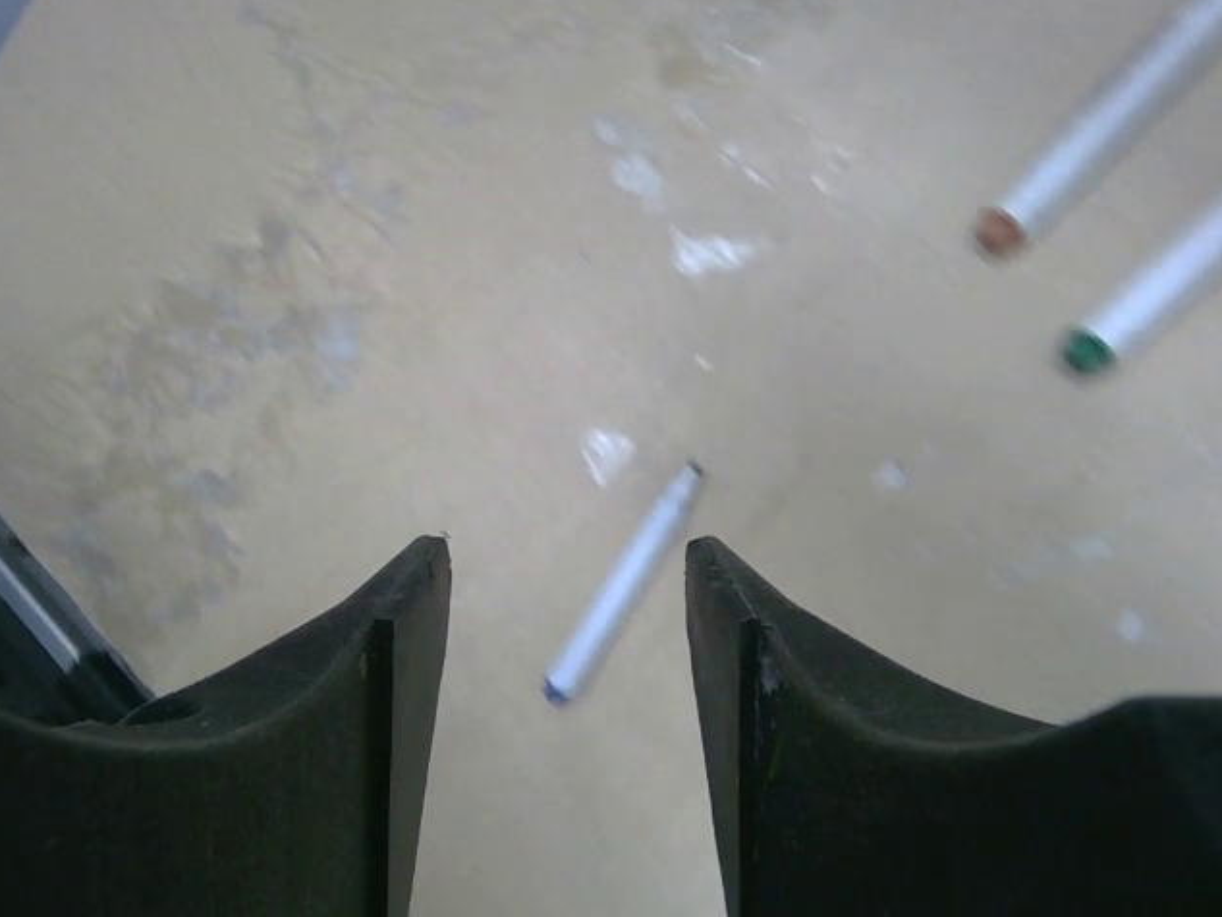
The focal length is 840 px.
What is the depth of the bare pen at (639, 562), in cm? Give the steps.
True span: about 8.8 cm
Endpoints: (551, 702), (700, 467)
Apparent span = sqrt((700 - 551)^2 + (702 - 467)^2) = 278 px
Distance = focal length * true span / apparent span = 840 * 8.8 / 278 = 26.6 cm
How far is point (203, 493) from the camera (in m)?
0.314
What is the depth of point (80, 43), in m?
0.353
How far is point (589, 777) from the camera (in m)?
0.260
